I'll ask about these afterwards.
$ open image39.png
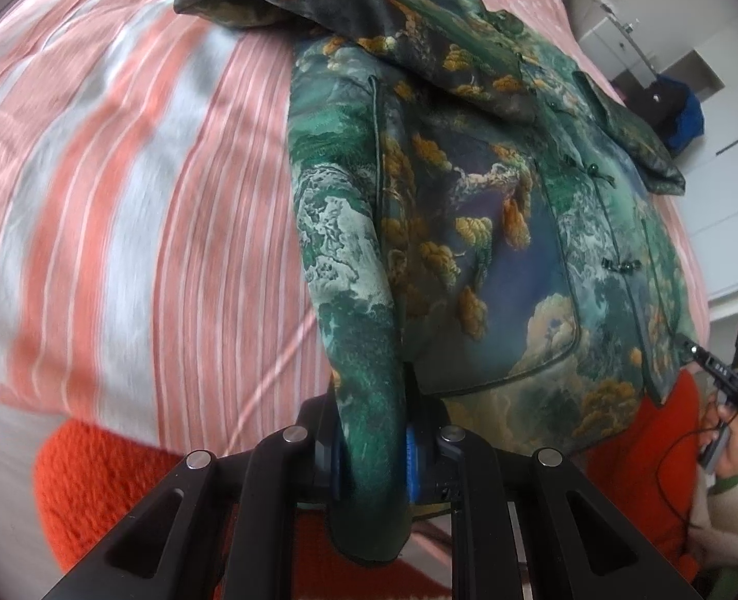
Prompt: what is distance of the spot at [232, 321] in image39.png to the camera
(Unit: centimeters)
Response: 11.7 cm

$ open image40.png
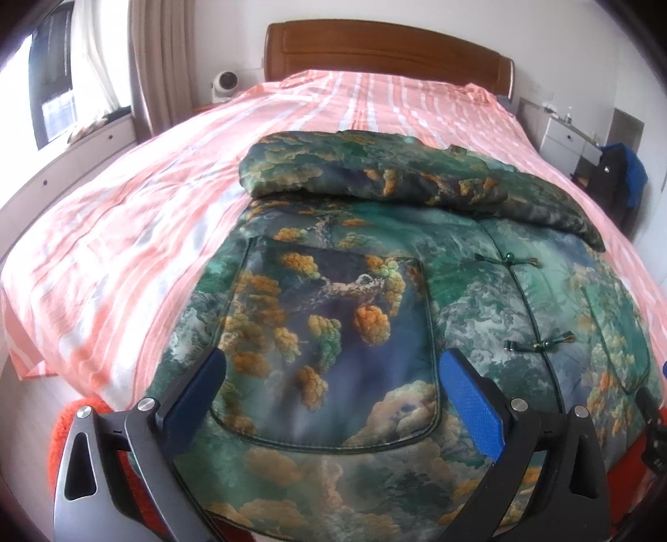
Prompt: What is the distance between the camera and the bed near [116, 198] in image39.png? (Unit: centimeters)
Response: 10.5 cm

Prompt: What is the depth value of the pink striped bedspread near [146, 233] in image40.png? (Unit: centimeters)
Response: 25.2 cm

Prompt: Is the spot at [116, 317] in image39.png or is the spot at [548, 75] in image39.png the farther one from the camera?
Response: the spot at [548, 75] in image39.png

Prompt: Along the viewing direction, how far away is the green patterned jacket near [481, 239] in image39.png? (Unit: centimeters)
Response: 13.7 cm

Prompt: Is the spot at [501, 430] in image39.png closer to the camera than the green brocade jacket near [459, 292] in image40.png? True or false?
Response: true

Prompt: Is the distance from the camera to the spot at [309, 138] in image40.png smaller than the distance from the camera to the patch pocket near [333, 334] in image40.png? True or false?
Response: false

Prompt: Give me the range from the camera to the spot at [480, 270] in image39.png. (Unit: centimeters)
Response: 13.5 cm

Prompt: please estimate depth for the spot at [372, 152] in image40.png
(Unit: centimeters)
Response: 30.1 cm

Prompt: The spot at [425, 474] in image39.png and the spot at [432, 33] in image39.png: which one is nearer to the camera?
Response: the spot at [425, 474] in image39.png

